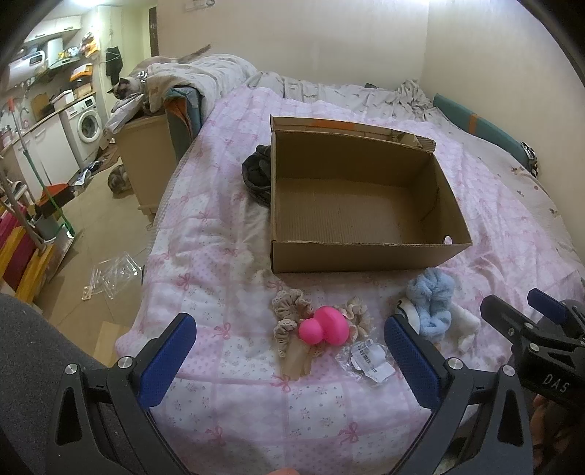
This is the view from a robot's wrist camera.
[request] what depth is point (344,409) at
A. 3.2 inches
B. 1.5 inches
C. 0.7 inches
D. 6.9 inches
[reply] D. 6.9 inches
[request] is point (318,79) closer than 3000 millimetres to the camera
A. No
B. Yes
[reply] B. Yes
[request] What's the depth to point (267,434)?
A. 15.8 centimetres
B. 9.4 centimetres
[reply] A. 15.8 centimetres
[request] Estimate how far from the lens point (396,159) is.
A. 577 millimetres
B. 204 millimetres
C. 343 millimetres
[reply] C. 343 millimetres
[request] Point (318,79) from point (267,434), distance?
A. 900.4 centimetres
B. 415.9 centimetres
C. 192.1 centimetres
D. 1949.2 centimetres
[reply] C. 192.1 centimetres
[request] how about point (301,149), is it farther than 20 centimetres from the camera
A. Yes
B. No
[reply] A. Yes
